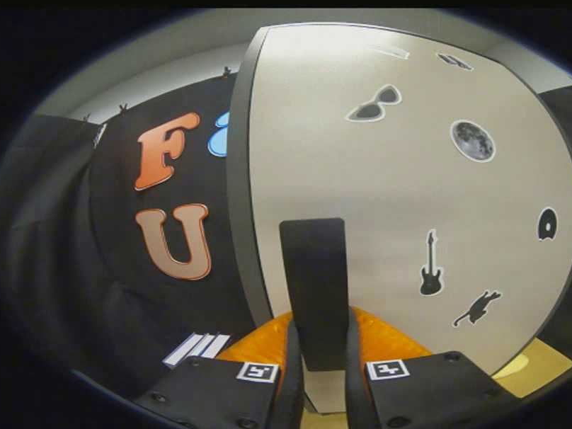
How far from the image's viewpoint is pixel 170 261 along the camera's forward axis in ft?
2.421

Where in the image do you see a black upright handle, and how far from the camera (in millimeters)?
[313, 267], 104 millimeters

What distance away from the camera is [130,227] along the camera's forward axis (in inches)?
30.39

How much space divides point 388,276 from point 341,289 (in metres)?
0.055

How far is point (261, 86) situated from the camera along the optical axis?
0.141 metres

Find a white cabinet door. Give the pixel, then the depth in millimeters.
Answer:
(403, 204), 134 millimeters

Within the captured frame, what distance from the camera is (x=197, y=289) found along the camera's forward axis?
2.373 feet

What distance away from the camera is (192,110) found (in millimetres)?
815

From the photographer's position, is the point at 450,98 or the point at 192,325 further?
the point at 192,325

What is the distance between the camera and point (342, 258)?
10.2cm

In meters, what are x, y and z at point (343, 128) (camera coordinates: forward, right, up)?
(0.136, 0.034, 0.064)

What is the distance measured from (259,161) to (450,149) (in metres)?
0.131

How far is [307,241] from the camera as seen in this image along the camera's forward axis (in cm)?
10.4

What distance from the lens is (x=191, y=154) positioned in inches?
29.99

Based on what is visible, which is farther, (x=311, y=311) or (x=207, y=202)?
(x=207, y=202)

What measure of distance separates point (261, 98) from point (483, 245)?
0.667 feet

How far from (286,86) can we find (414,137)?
0.096m

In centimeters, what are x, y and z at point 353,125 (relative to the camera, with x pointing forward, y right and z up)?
(13.5, 4.1, 6.7)
